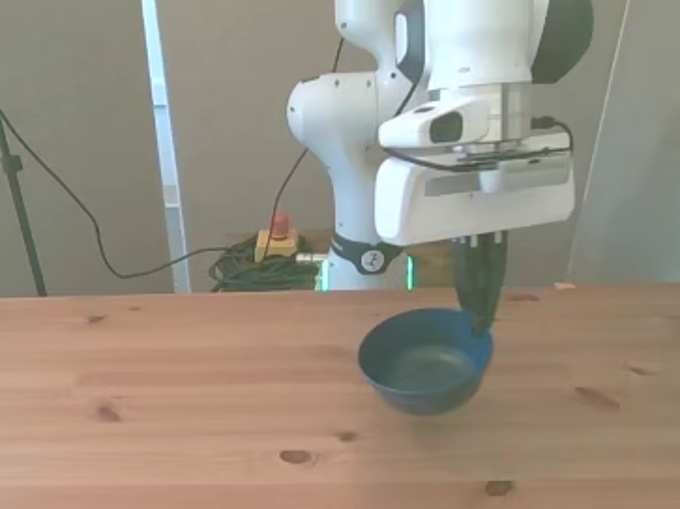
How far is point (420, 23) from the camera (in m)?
0.651
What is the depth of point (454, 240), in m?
0.673
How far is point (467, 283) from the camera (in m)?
0.682
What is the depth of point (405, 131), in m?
0.612
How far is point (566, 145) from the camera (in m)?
0.675
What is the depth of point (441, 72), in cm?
62.4
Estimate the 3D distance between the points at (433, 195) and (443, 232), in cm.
3.4
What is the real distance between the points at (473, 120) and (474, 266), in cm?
13.3
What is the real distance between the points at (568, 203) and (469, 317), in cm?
14.0
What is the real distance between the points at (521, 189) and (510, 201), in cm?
1.5
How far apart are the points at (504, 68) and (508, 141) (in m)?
0.058
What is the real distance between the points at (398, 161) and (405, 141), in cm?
2.0
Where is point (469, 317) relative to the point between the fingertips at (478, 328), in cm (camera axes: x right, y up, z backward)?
-1.1, 1.0, 0.7
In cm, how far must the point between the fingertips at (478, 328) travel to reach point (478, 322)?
1.7
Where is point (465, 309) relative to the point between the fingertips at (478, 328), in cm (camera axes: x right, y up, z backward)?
-1.4, 1.8, 0.5
